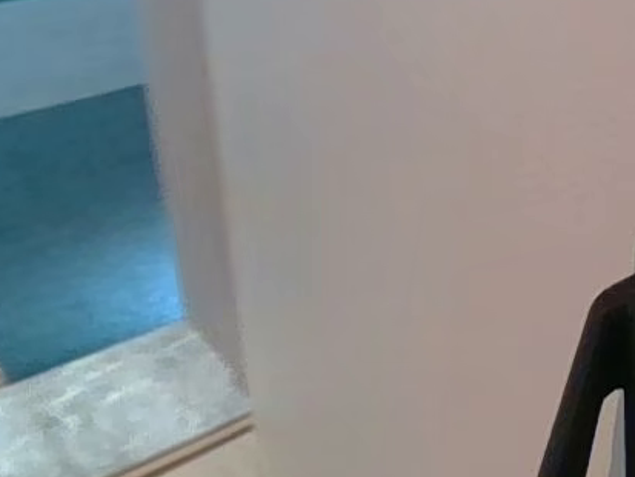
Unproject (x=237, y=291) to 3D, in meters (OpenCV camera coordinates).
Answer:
(-0.080, 0.059, 1.124)

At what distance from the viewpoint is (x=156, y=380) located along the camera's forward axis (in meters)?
1.391

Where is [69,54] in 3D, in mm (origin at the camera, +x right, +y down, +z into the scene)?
(-459, -349, 2177)

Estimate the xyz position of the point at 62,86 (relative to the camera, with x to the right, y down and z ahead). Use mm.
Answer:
(-453, -273, 2073)

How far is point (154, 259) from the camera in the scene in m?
1.630

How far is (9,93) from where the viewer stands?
205.2 cm

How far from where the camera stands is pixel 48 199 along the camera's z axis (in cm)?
176.9

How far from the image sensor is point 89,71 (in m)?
2.117

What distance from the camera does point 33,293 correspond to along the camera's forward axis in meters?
1.575

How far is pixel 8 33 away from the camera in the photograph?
7.380ft

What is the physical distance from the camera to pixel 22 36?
2.237 meters

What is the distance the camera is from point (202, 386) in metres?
1.380
